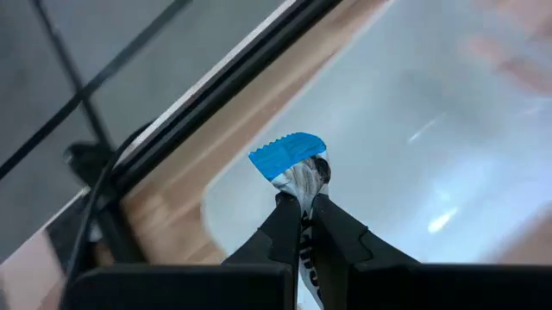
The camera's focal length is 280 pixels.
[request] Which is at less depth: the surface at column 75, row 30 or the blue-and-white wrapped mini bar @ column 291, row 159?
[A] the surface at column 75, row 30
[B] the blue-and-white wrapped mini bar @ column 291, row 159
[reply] [B]
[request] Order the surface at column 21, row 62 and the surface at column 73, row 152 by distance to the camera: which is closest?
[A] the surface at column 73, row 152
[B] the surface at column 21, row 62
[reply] [A]
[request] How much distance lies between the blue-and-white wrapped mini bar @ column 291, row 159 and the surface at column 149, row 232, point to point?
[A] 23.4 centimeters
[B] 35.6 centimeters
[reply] [A]
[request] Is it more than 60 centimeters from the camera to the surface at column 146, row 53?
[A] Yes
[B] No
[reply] [A]
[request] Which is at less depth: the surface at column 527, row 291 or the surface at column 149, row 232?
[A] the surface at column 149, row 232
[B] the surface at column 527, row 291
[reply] [B]
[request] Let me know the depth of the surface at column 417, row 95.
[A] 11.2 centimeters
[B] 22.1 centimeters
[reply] [B]
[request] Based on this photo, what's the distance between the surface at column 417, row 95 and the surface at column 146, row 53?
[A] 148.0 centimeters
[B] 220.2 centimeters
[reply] [A]
